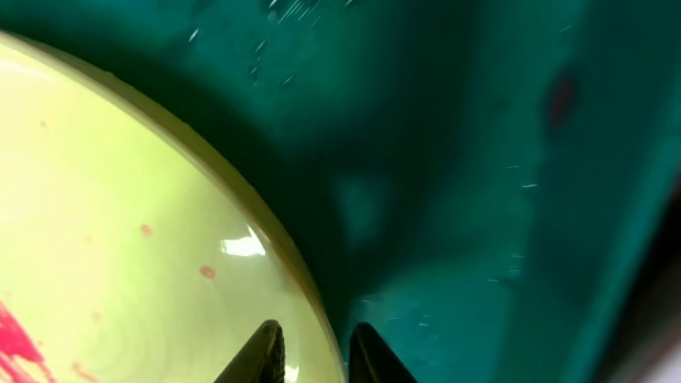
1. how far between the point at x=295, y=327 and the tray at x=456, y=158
2.3 in
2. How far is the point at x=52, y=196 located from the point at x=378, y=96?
3.4 in
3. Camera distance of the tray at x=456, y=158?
3.5 in
